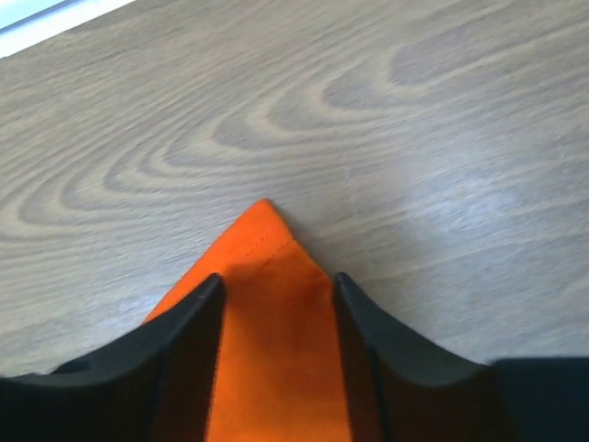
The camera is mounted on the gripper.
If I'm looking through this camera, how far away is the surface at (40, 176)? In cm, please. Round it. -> 17 cm
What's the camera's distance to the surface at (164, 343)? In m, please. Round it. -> 0.09 m
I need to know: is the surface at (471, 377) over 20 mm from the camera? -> Yes
